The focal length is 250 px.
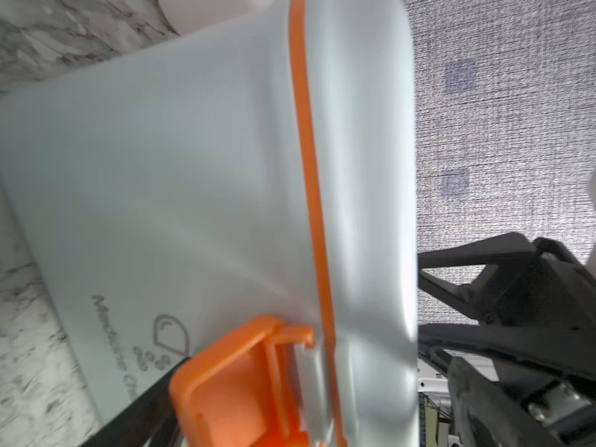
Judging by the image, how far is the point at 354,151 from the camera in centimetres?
6.8

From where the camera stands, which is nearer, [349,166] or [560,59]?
[349,166]

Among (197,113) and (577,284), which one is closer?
(197,113)

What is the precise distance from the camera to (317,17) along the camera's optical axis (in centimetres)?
6.4

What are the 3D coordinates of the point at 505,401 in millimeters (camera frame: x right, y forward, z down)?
(59, 66, 48)

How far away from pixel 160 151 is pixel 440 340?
13.9 centimetres

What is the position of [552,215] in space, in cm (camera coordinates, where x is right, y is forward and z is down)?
(60.2, 54.3, -2.0)

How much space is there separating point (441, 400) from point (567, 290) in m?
0.434

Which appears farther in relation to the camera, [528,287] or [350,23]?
[528,287]

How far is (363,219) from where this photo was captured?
0.074 meters

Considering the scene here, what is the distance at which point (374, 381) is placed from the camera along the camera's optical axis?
0.083 meters

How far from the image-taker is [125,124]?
3.28 inches

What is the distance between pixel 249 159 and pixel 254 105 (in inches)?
0.54

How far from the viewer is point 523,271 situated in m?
0.143

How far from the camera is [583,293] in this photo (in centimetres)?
11.0

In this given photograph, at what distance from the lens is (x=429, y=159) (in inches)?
24.05
